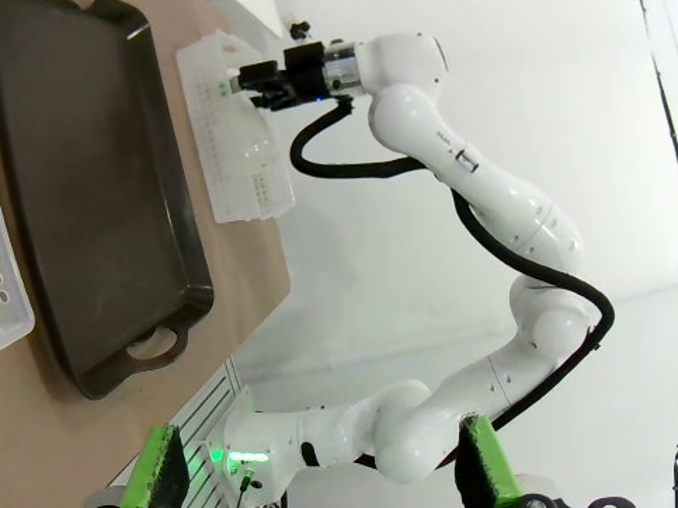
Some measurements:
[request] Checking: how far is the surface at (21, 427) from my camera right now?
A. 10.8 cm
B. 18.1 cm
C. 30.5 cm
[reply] C.
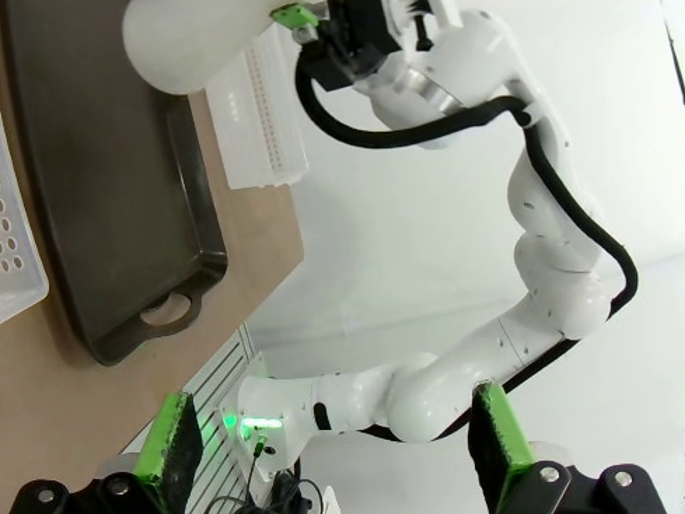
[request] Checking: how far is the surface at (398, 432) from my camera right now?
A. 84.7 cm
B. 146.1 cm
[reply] A.
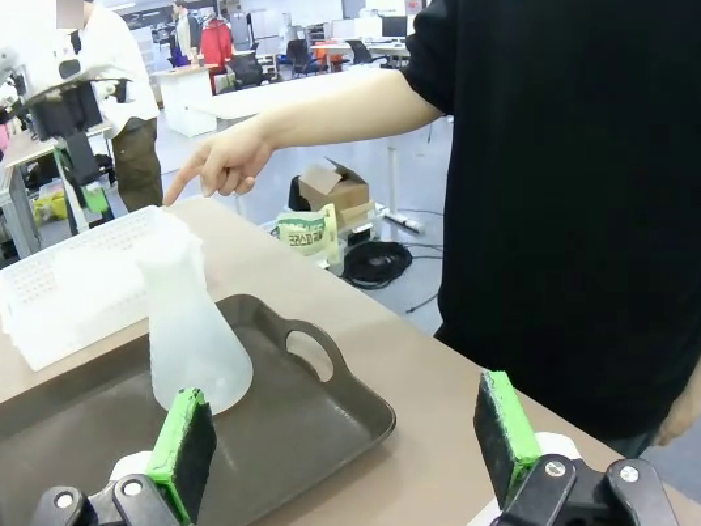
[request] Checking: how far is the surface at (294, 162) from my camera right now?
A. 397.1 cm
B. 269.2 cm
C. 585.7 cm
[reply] A.
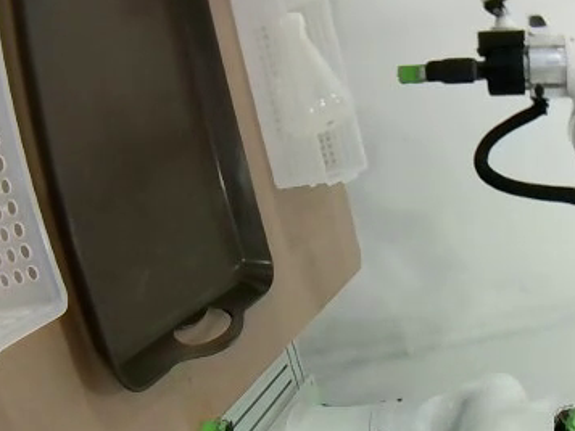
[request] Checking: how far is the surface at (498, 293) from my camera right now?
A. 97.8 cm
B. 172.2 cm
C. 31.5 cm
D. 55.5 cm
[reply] B.
